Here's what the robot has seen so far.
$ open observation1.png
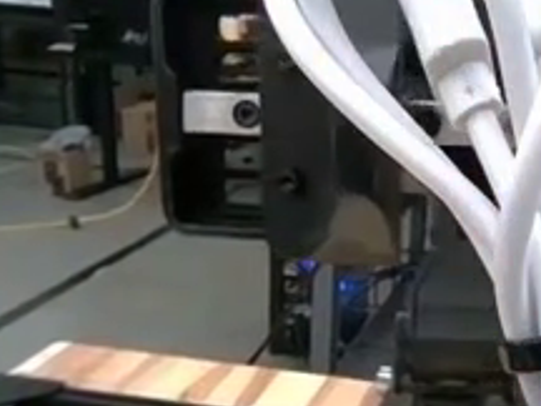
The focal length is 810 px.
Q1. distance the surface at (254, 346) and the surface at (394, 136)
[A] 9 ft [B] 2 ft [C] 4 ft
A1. A

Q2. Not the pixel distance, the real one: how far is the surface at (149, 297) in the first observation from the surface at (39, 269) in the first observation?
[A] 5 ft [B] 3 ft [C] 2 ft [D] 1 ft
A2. C

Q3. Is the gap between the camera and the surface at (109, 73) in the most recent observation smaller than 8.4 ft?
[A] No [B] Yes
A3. A

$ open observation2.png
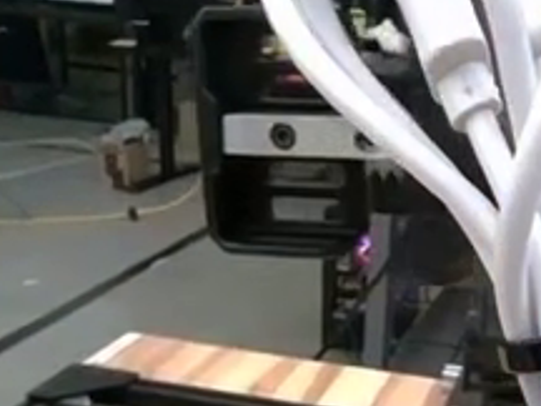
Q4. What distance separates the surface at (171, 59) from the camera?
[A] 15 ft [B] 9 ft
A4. A

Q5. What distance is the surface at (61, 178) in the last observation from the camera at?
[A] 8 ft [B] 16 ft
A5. B

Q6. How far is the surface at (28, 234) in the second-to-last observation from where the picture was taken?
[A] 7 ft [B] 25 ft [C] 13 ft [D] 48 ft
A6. C

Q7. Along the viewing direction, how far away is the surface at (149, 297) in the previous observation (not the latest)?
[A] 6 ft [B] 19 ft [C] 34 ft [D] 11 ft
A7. D

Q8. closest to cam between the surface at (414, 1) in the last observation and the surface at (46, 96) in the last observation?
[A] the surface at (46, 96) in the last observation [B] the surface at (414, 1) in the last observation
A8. B

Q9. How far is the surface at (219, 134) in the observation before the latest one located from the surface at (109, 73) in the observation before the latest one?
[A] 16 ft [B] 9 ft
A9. A

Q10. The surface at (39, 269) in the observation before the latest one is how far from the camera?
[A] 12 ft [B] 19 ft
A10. A

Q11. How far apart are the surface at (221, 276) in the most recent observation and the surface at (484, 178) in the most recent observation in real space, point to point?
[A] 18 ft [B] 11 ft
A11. B

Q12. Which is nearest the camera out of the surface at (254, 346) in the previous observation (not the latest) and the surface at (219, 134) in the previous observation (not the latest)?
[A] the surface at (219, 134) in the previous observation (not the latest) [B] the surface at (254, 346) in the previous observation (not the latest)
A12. A

